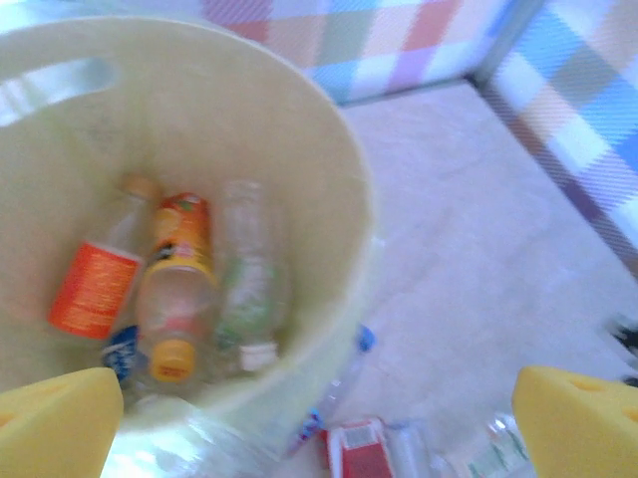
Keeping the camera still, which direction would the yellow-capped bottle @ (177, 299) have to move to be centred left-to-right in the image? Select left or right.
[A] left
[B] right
B
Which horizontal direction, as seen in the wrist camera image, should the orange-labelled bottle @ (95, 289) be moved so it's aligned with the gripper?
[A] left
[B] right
B
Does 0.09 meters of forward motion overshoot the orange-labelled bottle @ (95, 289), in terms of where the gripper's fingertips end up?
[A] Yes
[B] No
B
